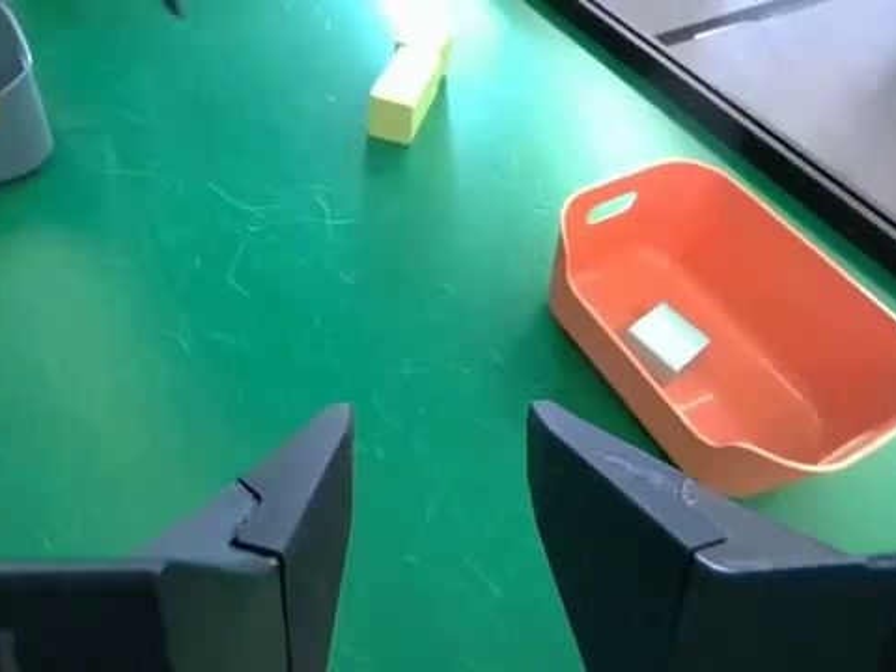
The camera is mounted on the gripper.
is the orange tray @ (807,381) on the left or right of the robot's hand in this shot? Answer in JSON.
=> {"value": "right"}
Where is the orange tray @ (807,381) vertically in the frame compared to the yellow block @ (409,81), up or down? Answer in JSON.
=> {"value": "down"}
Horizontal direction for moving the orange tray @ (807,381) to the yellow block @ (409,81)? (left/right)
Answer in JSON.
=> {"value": "left"}
